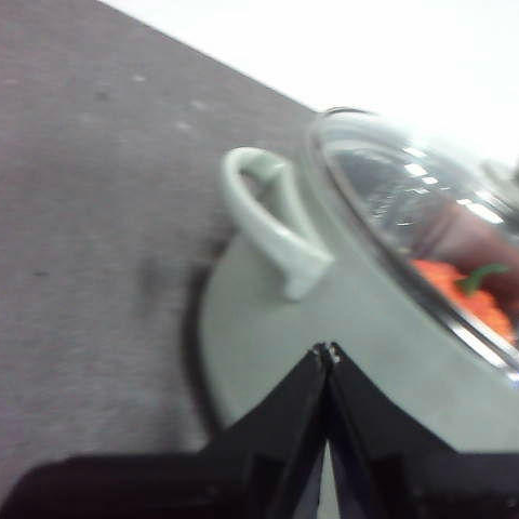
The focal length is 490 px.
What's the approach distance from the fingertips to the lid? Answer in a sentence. Only counting the approach direction, the lid is forward of the fingertip plane by 213 mm.
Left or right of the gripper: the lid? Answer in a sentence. The side of the gripper that the lid is on is the right.
